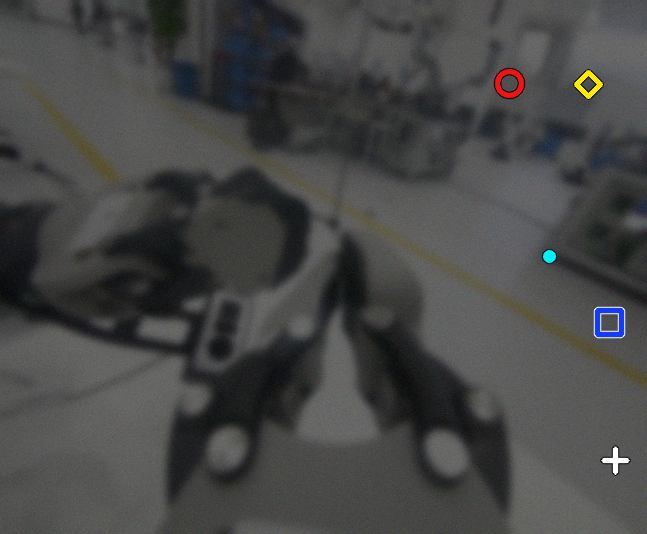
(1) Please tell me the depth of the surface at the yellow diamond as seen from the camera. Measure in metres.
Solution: Around 4.61 m.
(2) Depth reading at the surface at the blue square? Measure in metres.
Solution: Maybe 1.94 m.
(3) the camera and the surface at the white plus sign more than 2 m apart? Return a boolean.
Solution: False
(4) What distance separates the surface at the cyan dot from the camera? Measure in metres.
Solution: The depth is 2.66 m.
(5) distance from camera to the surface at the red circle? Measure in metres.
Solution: That's 4.91 m.
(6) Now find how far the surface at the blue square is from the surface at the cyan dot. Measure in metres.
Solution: 0.89 m
